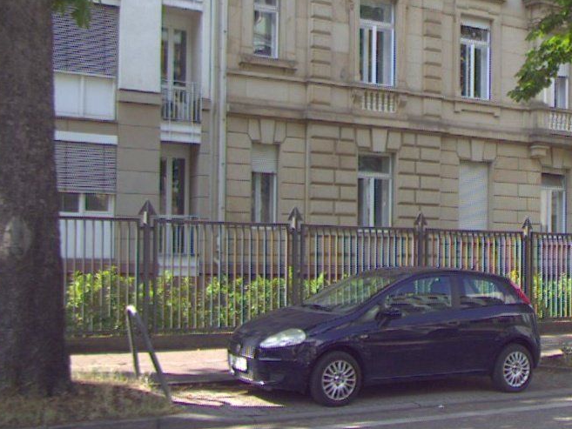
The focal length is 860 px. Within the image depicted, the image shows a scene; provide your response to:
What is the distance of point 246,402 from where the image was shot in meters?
9.24

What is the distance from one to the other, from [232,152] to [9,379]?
12.7 m

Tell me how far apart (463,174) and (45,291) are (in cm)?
1693

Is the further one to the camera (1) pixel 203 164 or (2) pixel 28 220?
(1) pixel 203 164

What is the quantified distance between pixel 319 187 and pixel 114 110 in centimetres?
522

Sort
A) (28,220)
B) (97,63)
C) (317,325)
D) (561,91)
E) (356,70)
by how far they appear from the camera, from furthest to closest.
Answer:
(561,91) > (356,70) > (97,63) > (317,325) > (28,220)

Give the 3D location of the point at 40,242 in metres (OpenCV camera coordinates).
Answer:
(-2.35, 0.27, 8.49)

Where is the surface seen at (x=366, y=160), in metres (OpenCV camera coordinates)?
(2.42, -1.53, 25.32)

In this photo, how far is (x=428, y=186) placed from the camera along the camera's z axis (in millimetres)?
22651

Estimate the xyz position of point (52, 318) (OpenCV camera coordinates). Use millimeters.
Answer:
(-2281, 984, 8627)

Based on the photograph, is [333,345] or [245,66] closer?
[333,345]

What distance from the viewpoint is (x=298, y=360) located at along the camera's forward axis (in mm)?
9231

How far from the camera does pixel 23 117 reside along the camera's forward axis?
8.36 meters

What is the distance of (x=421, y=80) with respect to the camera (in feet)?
74.3

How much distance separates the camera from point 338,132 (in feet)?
70.8

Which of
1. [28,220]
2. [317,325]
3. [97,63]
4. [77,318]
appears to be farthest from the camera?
[97,63]

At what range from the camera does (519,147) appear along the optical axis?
24274 mm

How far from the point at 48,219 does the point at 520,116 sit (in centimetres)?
1834

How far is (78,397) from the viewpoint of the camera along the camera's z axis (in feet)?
27.4

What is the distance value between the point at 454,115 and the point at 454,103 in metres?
0.29

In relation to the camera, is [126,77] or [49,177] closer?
[49,177]

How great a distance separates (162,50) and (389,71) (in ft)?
19.3

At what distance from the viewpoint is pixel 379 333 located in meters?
9.52
